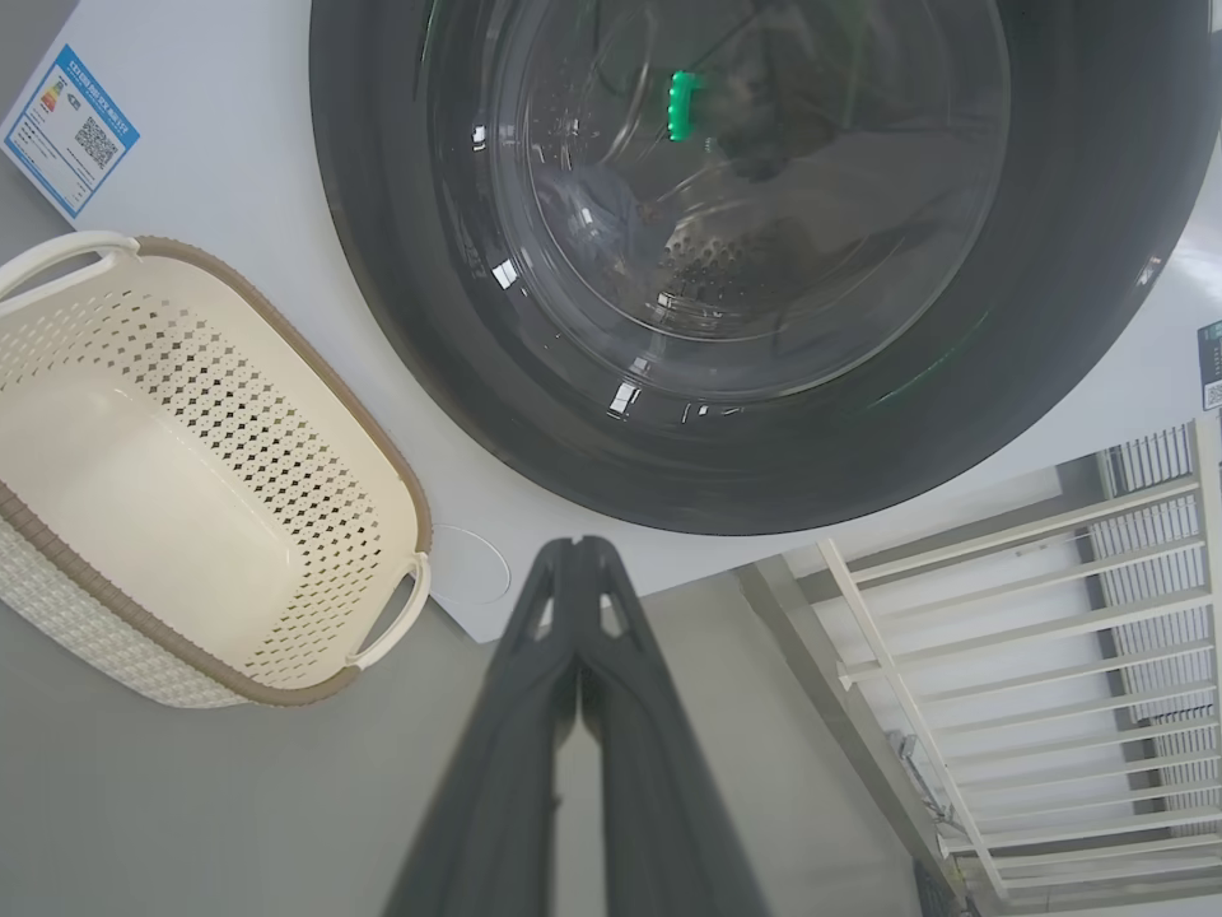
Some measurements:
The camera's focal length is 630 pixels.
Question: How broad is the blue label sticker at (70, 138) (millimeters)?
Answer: About 71mm.

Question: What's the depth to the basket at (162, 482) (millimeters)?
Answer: About 471mm.

